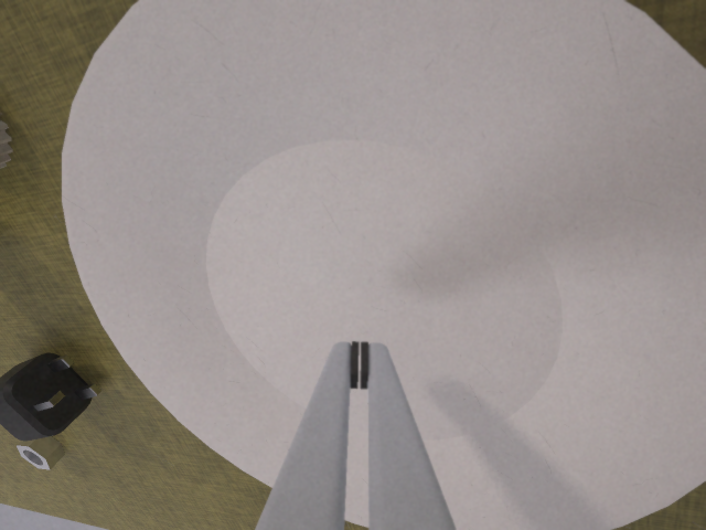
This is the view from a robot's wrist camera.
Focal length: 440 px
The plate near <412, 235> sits 14.2 cm from the camera.
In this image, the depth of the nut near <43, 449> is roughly 31.8 cm.
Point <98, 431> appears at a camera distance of 29.7 cm.
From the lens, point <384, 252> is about 14.8 cm away.
